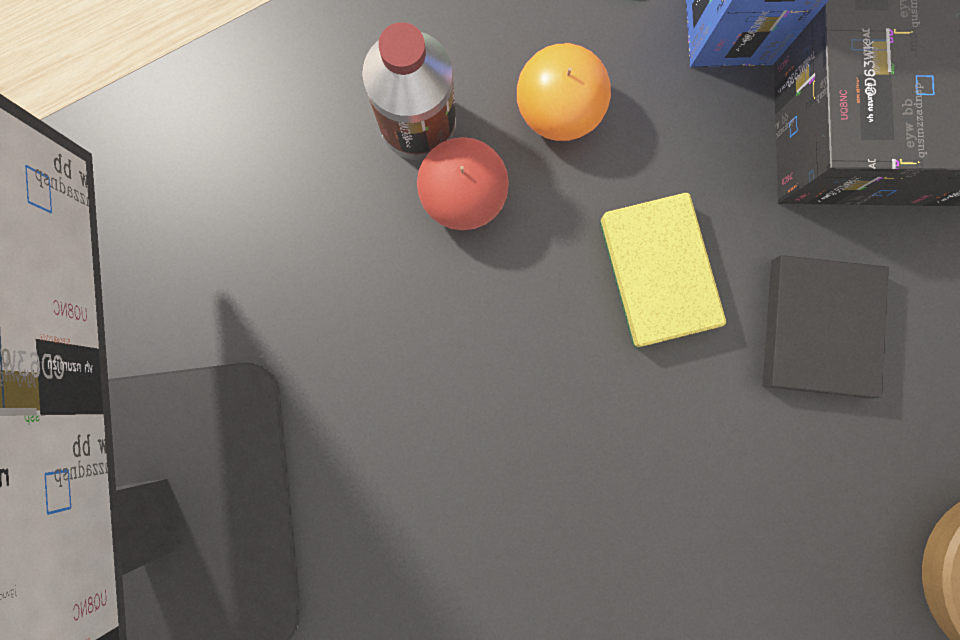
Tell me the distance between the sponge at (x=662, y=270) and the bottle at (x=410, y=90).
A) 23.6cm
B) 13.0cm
A) 23.6cm
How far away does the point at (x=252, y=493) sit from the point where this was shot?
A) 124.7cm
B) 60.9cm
B) 60.9cm
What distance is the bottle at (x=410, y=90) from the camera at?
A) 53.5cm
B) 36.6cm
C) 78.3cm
A) 53.5cm
